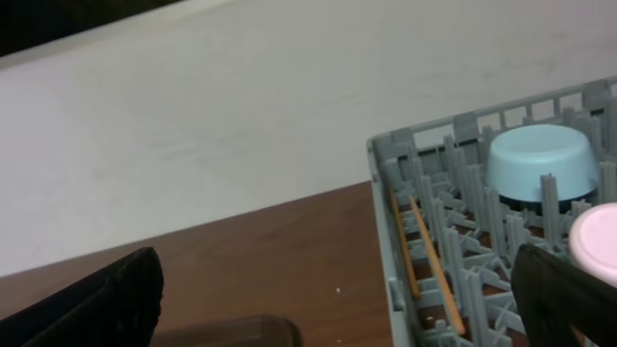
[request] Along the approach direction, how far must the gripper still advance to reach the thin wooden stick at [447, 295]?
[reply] 17.0 cm
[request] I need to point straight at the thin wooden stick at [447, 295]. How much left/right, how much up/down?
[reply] 10.7 cm to the right, 18.9 cm down
